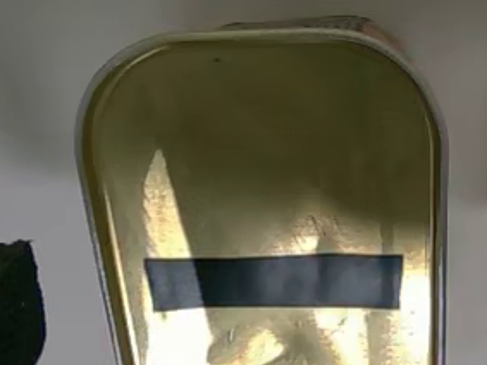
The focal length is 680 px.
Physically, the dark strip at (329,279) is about 4.2 centimeters in length.
